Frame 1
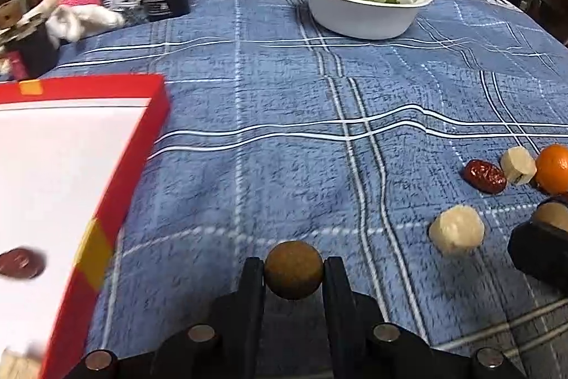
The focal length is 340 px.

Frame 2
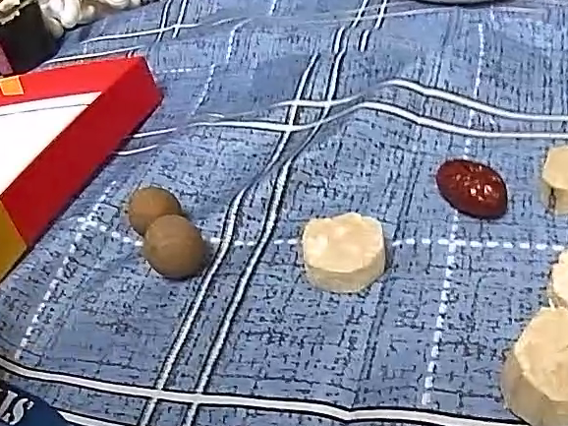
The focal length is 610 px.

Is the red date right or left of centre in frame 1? Right
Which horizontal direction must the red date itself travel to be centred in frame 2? Left
